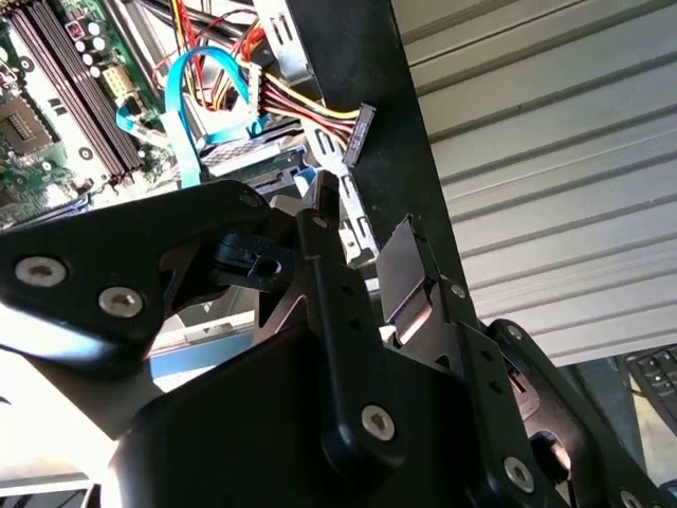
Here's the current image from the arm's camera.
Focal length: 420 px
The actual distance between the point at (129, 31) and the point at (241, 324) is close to 23.8 centimeters.
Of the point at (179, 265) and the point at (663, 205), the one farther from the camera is the point at (663, 205).
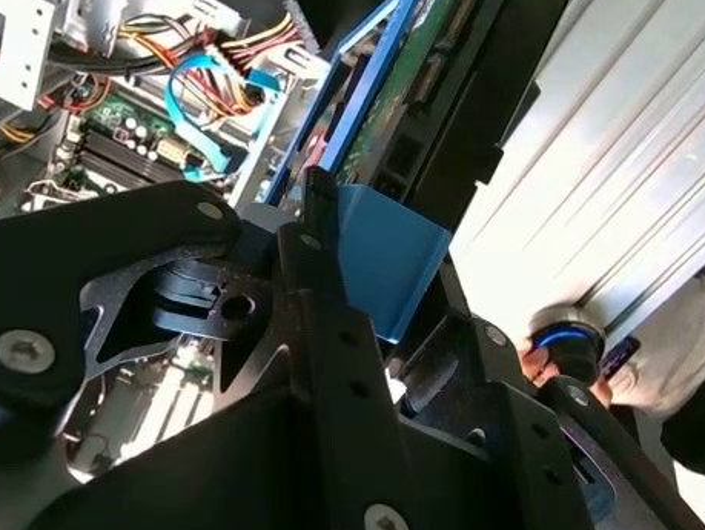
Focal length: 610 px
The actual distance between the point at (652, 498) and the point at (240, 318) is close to 7.7 centimeters.
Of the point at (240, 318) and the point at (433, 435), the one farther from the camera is the point at (240, 318).
